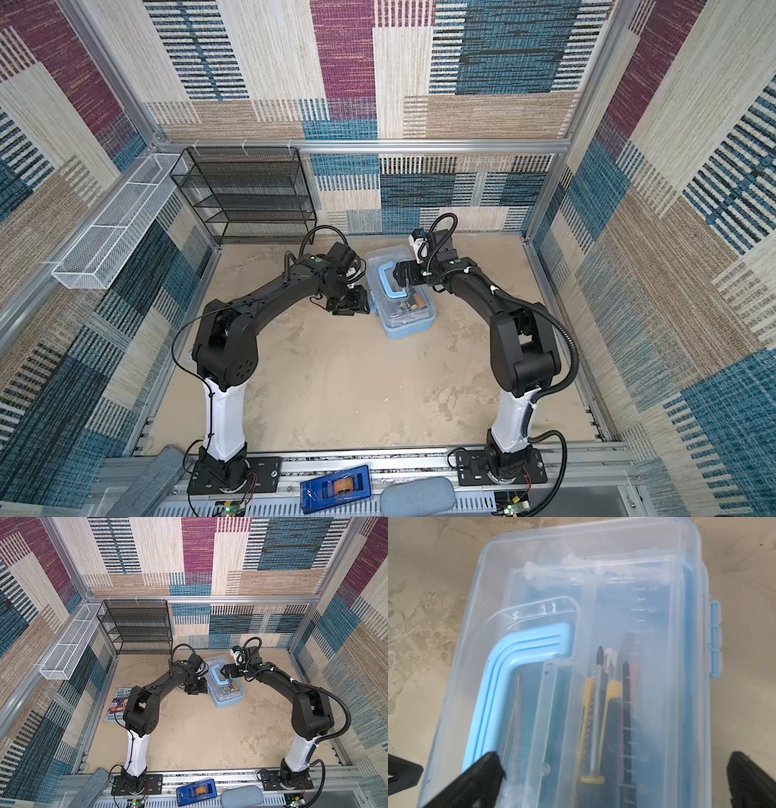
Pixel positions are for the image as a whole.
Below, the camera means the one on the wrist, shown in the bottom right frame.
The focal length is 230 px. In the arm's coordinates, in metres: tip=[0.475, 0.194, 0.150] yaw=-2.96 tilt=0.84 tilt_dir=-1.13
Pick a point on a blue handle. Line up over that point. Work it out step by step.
Blue handle: at (516, 661)
Spot straight below the gripper: (649, 744)
Gap right in the image ~ -0.073 m
Gap up in the image ~ 0.052 m
Image right, in the arm's axes = (cos(yaw), sin(yaw)) = (cos(-2.96), sin(-2.96)) = (-0.984, -0.181)
Image up, in the arm's axes = (-sin(yaw), cos(yaw)) = (0.181, -0.984)
Move = gap right * image right + gap up * image up = -0.073 * (-0.984, -0.181) + 0.052 * (0.181, -0.984) = (0.081, -0.038) m
New position = tip + move = (0.475, 0.194) + (0.081, -0.038) = (0.556, 0.156) m
Distance to move = sqrt(0.081**2 + (-0.038)**2) = 0.089 m
Lined up before moving (within 0.02 m)? 0.089 >= 0.02, so no
